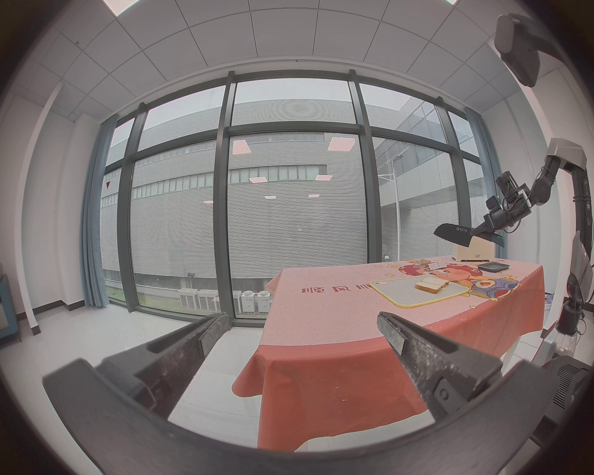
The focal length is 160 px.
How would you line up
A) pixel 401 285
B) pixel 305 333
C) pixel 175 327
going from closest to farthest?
pixel 305 333 → pixel 401 285 → pixel 175 327

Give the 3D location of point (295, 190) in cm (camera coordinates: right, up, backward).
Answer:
(-0.1, 43.4, -152.0)

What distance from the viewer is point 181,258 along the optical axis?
4.951 ft

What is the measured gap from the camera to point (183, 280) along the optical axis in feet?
4.980

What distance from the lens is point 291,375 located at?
7.09 inches

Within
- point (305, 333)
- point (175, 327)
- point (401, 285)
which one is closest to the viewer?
point (305, 333)

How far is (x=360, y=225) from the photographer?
1.533 meters

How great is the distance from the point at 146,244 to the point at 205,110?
1.719m

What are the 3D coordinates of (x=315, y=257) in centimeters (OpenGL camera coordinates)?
(18.7, -21.1, -154.2)

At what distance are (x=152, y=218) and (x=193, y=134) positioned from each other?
1.051 metres

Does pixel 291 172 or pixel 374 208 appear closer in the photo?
pixel 374 208

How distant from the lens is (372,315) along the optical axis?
286 mm

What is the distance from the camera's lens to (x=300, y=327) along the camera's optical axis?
0.271m

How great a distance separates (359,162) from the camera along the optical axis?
59.61 inches

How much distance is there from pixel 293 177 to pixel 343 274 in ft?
3.814

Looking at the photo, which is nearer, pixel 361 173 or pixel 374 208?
pixel 374 208

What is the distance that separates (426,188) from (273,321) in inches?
82.04

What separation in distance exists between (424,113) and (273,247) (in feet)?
8.818

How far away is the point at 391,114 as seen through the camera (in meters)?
1.498

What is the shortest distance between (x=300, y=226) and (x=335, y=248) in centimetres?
40.1

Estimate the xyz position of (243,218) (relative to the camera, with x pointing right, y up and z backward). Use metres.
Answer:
(-0.504, 0.168, -1.520)

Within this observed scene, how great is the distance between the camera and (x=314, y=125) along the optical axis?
1.444 meters

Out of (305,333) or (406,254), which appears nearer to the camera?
(305,333)
